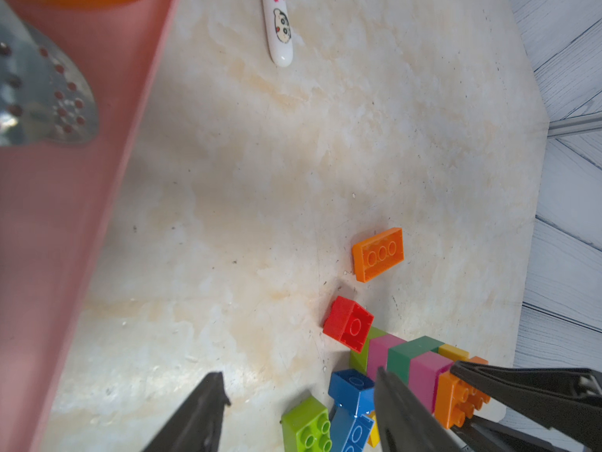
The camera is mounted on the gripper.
Along its own axes, the gripper should go toward the small blue brick at [351, 386] by 5 cm to the right and 12 cm down.
To center on the orange top brick at [379, 253], the arm must translate right.
Ignoring sideways offset, the small blue brick at [351, 386] is ahead of the fingertips along the approach axis by 8 cm.
For the fingertips to be even with the orange top brick at [379, 253], the arm must advance 15 cm.
